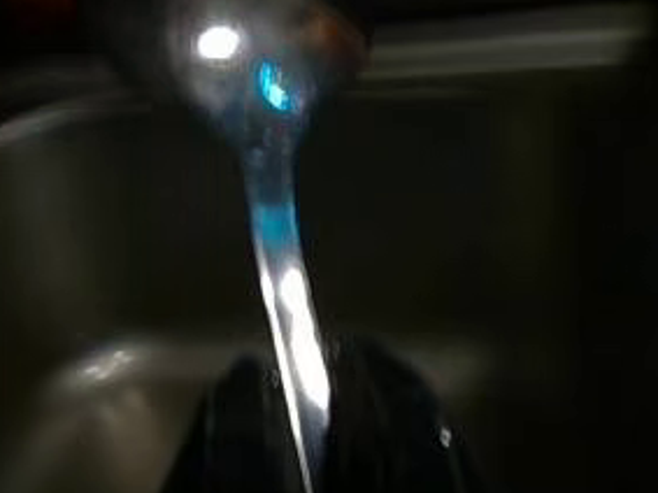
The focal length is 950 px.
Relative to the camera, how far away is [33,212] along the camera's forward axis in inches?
21.14

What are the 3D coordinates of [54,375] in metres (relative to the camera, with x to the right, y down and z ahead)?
(-0.171, 0.081, 0.574)

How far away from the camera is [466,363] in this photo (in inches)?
21.47

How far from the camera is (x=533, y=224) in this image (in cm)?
49.7

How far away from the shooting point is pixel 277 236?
119 mm

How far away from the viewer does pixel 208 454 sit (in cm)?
8.3

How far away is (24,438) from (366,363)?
505 mm

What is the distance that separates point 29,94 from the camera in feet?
1.77

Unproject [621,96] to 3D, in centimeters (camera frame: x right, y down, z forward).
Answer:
(13.1, -6.8, 44.2)

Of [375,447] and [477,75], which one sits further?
[477,75]

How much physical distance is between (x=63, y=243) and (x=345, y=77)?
456mm

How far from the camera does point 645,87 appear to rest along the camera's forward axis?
0.42 m

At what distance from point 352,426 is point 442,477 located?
0.042 feet

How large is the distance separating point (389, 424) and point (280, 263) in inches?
1.46

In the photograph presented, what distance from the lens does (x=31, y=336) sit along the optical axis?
559 millimetres

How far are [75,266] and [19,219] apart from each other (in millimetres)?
48

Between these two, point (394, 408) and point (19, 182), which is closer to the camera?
point (394, 408)

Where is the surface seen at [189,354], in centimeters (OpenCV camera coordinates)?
(-9.0, 6.9, 59.6)

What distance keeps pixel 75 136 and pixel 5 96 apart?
0.05 meters

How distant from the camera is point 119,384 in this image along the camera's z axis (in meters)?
0.59
